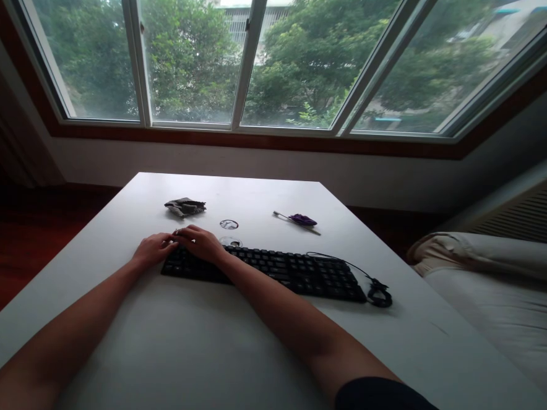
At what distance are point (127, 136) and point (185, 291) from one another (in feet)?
6.551

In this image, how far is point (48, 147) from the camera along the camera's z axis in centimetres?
120.8

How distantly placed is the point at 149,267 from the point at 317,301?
1.207 ft

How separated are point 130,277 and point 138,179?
27.48 inches

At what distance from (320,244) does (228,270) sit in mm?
339

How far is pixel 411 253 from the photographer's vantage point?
1.816 meters

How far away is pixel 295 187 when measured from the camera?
1.049 m

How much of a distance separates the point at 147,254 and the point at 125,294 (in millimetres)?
112

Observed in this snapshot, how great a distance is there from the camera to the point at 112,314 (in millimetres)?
269

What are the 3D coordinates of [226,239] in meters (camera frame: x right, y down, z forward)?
(-0.129, 0.136, 0.559)

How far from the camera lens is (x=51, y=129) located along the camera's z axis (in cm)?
110.0

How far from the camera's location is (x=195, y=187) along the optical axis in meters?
0.839

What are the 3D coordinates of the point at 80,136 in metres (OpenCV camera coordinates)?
(-1.698, -0.873, 1.286)

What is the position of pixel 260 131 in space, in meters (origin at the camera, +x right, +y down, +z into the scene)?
(-0.108, -0.760, 1.613)

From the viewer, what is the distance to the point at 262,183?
1049 millimetres

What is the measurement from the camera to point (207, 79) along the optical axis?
5741 millimetres

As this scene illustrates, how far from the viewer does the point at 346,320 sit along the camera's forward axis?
0.457 m
